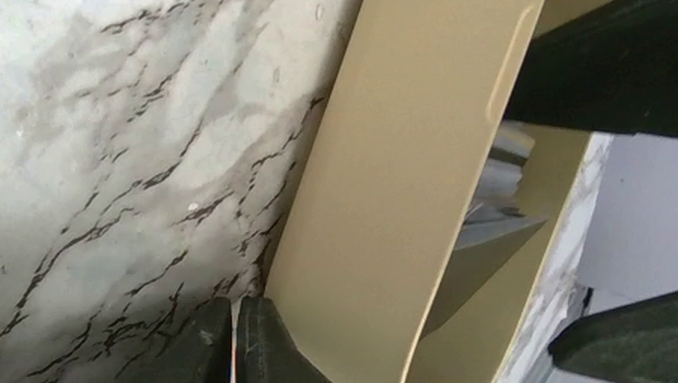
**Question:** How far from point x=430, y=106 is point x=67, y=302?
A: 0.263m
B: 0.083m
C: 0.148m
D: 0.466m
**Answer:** B: 0.083m

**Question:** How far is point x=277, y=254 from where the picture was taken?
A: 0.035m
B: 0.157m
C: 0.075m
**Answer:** B: 0.157m

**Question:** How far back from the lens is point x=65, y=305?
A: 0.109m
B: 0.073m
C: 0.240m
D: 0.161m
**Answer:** A: 0.109m

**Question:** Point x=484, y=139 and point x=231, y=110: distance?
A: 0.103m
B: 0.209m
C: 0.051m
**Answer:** C: 0.051m

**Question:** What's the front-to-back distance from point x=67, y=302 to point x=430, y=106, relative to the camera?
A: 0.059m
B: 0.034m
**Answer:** B: 0.034m

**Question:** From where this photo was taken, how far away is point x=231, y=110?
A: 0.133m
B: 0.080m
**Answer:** A: 0.133m

